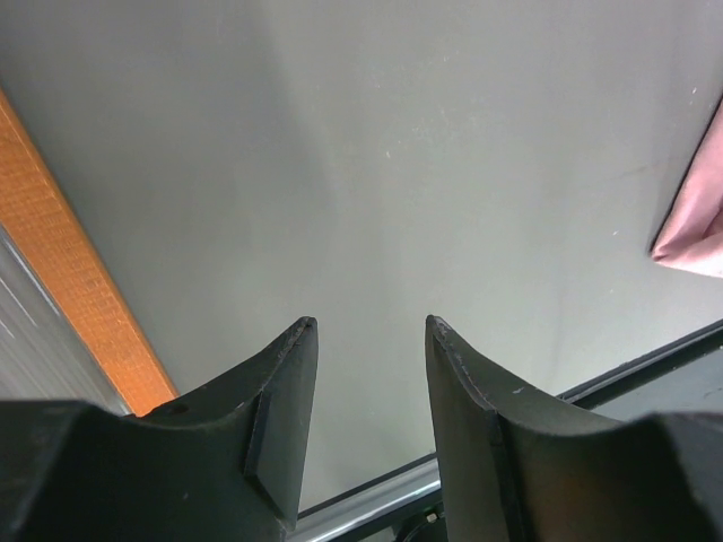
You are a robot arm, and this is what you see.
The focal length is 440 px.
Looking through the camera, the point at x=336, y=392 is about 27.4cm away.
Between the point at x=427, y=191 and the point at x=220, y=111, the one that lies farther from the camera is the point at x=427, y=191.
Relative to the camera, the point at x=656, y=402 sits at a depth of 43.1cm.
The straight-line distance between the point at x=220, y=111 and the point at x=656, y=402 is 47.0cm.
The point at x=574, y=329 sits 33.2cm from the camera.
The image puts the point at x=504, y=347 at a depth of 31.2cm.
